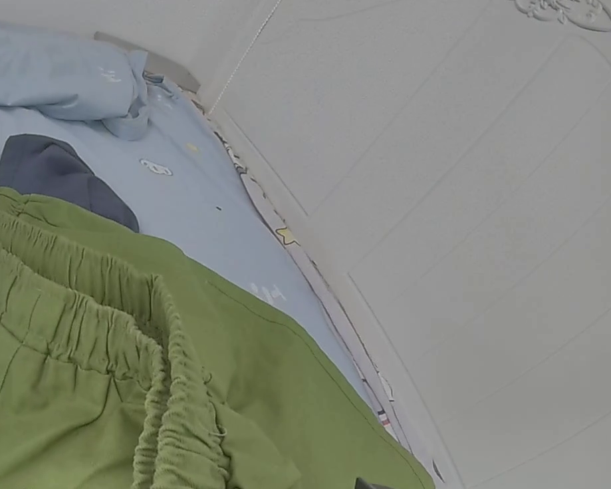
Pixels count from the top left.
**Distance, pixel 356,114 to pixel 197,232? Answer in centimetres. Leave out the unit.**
34.9

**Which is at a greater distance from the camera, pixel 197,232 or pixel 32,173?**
pixel 197,232

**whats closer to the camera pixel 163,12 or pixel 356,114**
pixel 356,114

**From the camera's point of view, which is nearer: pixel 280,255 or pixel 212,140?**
pixel 280,255

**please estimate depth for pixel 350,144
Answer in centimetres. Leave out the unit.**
59.3

